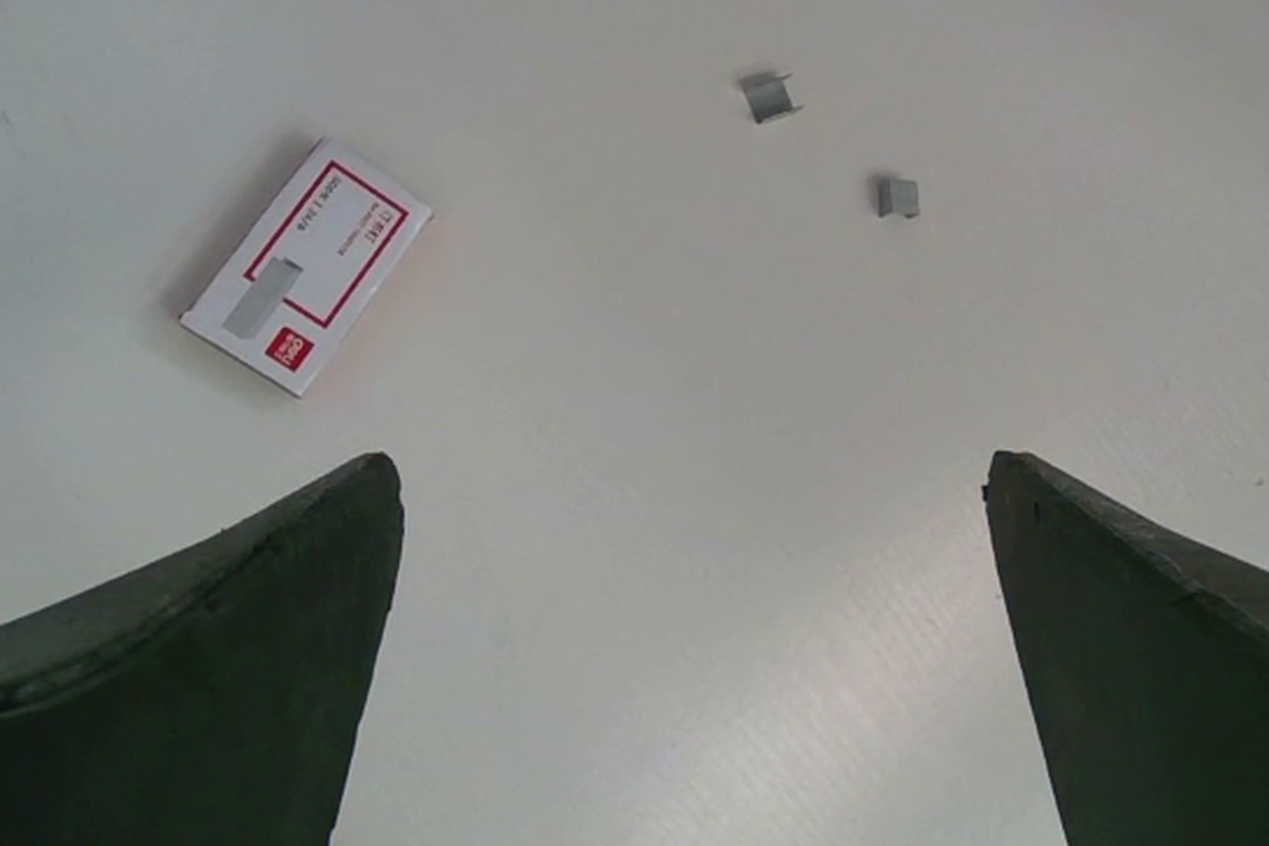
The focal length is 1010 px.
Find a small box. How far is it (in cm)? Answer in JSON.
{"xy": [277, 307], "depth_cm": 28.5}
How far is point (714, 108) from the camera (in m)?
0.356
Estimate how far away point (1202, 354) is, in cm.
42.4
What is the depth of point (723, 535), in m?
0.337
